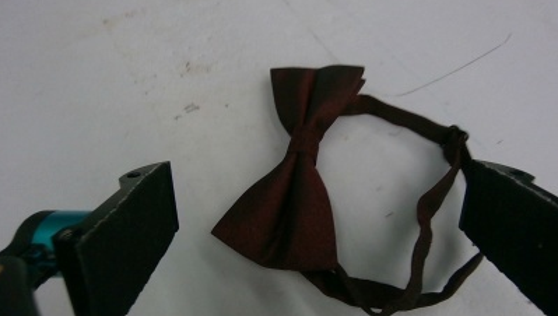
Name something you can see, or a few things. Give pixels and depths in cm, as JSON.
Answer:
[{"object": "bow", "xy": [297, 196], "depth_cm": 12.9}, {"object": "thin loop strap", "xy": [428, 203], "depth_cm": 15.7}]

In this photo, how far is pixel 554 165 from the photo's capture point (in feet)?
0.57

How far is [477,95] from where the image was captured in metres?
0.20

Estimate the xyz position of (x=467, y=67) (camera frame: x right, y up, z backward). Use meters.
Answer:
(0.131, 0.062, -0.207)

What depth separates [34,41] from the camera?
204 millimetres

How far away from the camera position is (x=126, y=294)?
7.0 cm

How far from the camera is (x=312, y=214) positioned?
4.85 inches

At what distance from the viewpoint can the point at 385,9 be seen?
0.23 m

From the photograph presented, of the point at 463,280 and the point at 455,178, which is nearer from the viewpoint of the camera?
the point at 463,280

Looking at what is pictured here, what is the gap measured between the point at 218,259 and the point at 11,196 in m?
0.11

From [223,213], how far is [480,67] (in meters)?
0.20

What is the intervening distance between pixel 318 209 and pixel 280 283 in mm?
44

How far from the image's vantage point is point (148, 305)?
13.5 centimetres

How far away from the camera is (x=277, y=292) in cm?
13.9

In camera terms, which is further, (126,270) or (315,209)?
(315,209)

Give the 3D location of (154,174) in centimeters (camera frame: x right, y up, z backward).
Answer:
(-3.5, -0.5, -8.6)

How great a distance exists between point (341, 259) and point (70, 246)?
0.12 m
